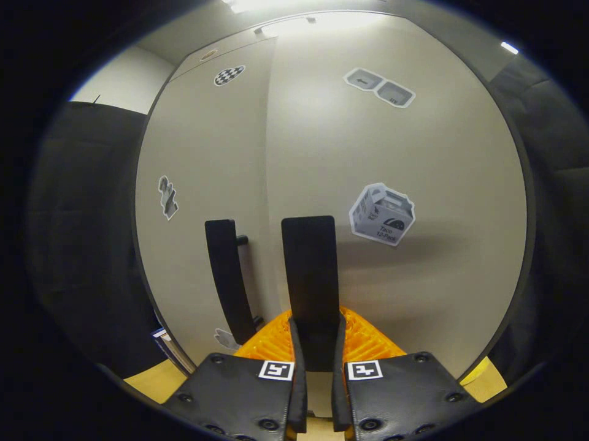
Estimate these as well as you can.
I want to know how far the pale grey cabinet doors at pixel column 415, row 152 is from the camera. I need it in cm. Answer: 12.0 cm.
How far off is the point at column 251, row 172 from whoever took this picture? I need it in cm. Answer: 16.3 cm.
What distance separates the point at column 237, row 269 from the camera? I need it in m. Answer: 0.140 m.
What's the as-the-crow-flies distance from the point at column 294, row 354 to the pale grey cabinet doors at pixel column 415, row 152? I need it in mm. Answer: 169 mm.
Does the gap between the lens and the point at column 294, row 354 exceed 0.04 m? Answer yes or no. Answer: Yes.
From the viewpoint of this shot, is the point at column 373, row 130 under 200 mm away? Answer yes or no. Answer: Yes.
